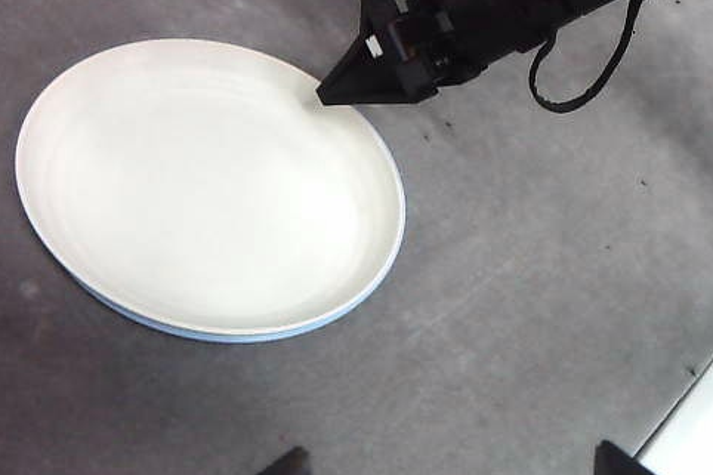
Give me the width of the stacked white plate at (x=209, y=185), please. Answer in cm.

Approx. 21.4 centimeters

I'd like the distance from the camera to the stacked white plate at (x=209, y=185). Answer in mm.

Approx. 400 millimeters

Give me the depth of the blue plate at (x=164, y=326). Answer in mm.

Approx. 348 millimeters

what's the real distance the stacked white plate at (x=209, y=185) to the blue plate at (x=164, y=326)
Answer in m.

Approx. 0.097 meters

